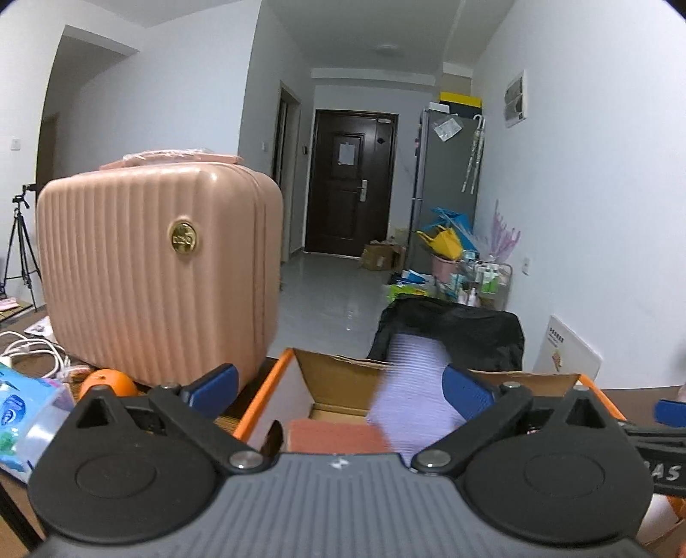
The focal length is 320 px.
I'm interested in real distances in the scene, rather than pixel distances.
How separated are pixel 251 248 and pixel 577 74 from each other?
1505 millimetres

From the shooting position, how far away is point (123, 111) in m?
2.220

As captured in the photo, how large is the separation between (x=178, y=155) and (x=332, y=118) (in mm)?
4383

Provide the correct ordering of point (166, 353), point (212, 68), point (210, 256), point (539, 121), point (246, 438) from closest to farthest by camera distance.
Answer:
point (246, 438), point (210, 256), point (166, 353), point (539, 121), point (212, 68)

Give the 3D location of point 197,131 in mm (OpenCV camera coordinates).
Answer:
(-1187, -1283, 2223)

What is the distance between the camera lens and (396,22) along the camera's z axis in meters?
2.223

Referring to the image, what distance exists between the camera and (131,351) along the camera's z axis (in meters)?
0.272

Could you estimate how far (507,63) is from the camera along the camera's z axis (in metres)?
1.639

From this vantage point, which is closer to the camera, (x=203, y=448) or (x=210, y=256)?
(x=203, y=448)

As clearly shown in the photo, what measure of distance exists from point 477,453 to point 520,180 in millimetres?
1980

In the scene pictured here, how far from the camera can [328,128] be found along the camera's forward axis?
13.515 ft

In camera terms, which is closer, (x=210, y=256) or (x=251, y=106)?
(x=210, y=256)

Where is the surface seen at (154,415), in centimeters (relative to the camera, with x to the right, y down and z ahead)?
(-5.6, 3.8, 7.9)

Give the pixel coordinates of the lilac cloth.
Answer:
(412, 395)

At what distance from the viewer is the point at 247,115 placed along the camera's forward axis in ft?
7.424

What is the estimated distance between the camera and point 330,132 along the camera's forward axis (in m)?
4.134

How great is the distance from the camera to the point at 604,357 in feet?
2.477

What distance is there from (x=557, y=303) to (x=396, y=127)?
11.939 ft
